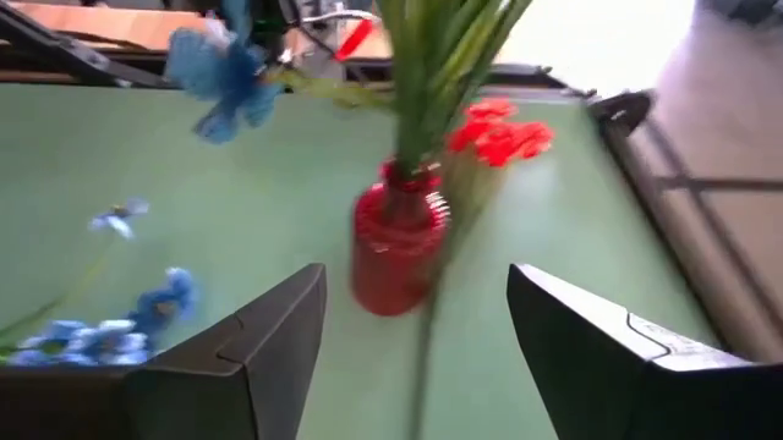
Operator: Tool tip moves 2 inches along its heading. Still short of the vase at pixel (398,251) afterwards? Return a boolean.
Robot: True
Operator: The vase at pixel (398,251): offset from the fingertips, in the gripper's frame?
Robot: 0.2 inches to the left / 1.6 inches down / 4.1 inches forward
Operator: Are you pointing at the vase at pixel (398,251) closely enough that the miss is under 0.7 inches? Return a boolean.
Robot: False
